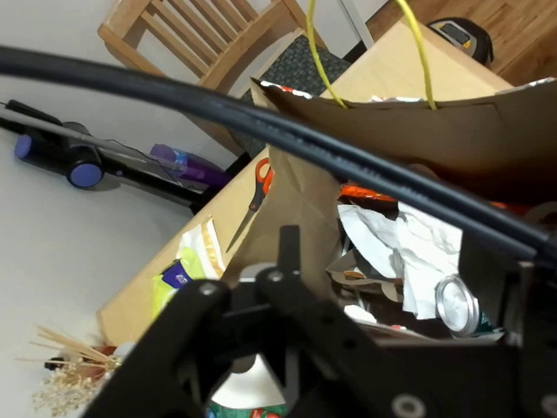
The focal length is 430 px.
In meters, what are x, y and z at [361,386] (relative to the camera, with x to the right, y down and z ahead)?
(0.014, 0.031, 0.073)

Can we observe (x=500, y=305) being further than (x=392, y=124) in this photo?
No

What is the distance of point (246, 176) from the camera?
2.815 feet

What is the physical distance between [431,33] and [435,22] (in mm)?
693

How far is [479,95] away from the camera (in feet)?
2.195

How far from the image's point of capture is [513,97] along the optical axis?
0.898 ft

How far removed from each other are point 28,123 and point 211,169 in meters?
0.634

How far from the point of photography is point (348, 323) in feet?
0.309

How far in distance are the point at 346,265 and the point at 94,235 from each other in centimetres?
90.8

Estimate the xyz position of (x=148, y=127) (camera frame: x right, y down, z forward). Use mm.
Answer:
(-436, -275, 1465)

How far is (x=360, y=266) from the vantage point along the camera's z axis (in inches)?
18.97

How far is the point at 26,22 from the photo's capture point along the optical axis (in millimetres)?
1104

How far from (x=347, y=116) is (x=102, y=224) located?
1.066 m

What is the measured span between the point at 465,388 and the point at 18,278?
98.2 centimetres

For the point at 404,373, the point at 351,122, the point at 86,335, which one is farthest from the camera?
the point at 86,335

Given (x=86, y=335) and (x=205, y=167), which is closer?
(x=86, y=335)

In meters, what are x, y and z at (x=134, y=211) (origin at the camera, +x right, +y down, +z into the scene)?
(-0.477, 0.009, 1.456)

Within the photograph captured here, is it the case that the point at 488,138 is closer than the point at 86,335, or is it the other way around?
the point at 488,138

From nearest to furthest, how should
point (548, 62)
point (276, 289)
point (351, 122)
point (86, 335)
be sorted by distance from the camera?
point (276, 289)
point (351, 122)
point (86, 335)
point (548, 62)

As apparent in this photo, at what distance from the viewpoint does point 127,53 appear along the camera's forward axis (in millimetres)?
1198

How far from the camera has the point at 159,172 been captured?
1512mm

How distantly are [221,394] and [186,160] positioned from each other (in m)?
1.242

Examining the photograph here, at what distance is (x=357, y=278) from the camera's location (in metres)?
0.474
